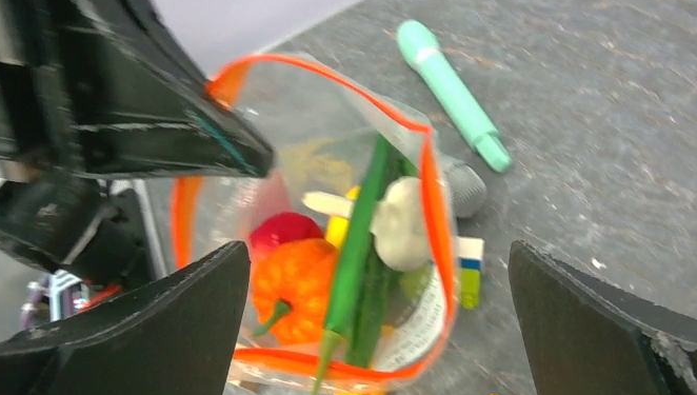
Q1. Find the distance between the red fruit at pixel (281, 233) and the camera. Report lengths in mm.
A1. 353 millimeters.

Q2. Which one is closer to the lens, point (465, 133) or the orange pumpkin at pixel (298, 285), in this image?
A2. The orange pumpkin at pixel (298, 285).

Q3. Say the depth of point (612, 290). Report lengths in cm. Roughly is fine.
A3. 10 centimeters.

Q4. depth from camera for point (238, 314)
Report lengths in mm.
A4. 140 millimeters.

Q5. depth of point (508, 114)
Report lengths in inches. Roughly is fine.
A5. 19 inches.

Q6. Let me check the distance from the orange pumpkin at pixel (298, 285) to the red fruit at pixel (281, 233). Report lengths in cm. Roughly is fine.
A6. 5 centimeters.

